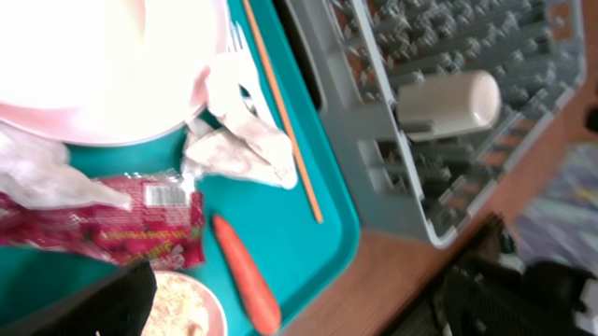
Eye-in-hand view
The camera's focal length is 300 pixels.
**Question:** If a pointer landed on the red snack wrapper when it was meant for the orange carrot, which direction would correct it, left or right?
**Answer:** right

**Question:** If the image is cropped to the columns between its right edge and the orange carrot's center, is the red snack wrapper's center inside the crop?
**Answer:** no

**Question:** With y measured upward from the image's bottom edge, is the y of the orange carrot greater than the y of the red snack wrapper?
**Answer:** no

